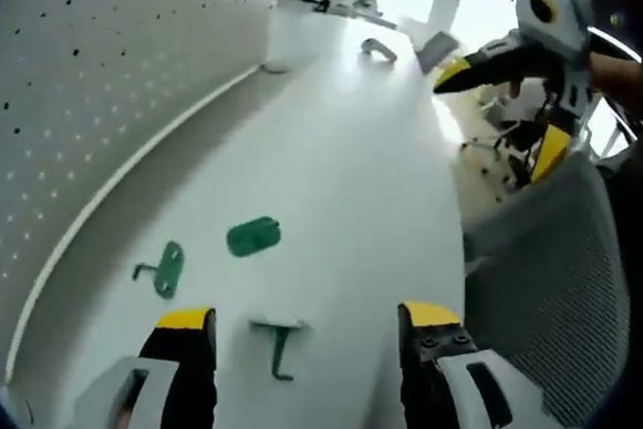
Prompt: How much does the green mounting plate @ (258,234) measure along its longest side? Report lengths in millimeters. Tell me briefly.
Response: I'd say 43mm.

Prompt: So how far away from us is the green mounting plate @ (258,234) in this picture? Report lengths in millimeters. Tell me briefly.
Response: The camera is 182mm from the green mounting plate @ (258,234).

Prompt: Width of the green mounting plate @ (258,234) please. Report lengths in millimeters. Tell me briefly.
Response: I'd estimate 24mm.

